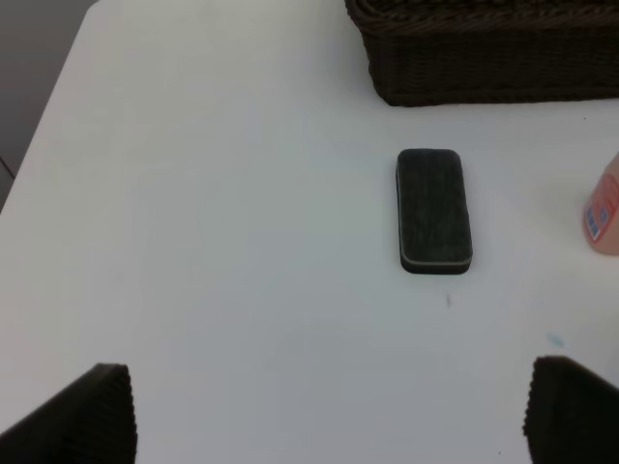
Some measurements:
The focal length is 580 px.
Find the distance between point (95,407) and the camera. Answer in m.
0.101 m
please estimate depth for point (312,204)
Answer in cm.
46.4 cm
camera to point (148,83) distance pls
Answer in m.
0.549 m
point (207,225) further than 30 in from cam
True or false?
False
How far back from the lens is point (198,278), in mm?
428 mm
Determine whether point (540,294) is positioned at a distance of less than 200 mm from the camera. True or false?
False
